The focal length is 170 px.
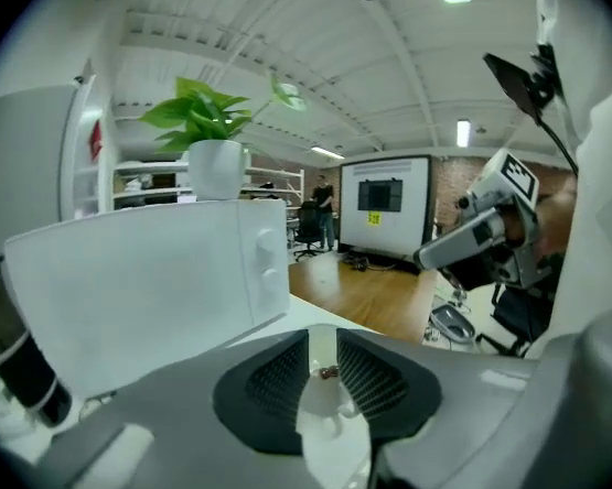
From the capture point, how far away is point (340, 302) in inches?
18.09

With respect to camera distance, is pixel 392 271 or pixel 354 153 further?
pixel 354 153

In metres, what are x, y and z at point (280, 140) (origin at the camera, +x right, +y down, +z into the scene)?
(-0.631, -2.512, 3.666)

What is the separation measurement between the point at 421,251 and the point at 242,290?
0.896 feet

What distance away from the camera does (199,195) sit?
0.732 ft

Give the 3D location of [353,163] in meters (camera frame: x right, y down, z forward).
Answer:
(0.219, -0.386, 0.728)

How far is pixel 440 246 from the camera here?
0.141m

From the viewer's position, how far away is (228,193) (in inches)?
9.47

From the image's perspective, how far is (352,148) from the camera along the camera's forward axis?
4.186 metres

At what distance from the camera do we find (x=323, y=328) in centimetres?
20.3

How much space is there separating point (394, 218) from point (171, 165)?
3.476 meters

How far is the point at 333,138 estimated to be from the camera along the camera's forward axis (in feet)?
12.406

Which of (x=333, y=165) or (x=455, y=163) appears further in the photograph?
(x=333, y=165)

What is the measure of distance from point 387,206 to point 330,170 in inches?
179.12

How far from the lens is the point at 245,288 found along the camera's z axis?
278mm

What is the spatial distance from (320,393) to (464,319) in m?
1.863

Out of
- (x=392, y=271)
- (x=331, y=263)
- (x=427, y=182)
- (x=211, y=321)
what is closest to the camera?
(x=211, y=321)

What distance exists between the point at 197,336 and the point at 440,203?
4777 mm

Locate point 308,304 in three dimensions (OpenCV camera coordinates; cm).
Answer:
(0.5, 15.6, 41.4)

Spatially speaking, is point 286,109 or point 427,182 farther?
point 286,109

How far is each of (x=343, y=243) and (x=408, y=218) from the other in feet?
1.143

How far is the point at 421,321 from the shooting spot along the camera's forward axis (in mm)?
338

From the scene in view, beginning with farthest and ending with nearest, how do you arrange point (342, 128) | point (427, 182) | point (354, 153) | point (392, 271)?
point (354, 153) → point (342, 128) → point (392, 271) → point (427, 182)
